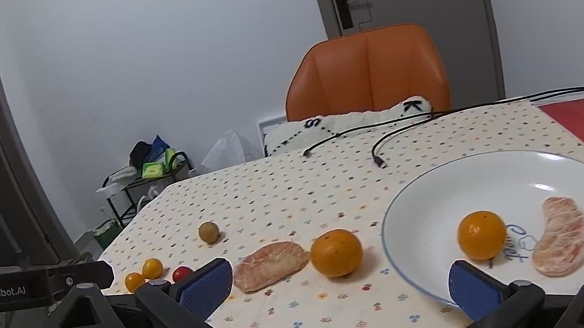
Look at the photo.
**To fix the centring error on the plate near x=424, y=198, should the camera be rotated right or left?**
Right.

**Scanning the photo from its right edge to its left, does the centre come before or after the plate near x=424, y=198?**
After.

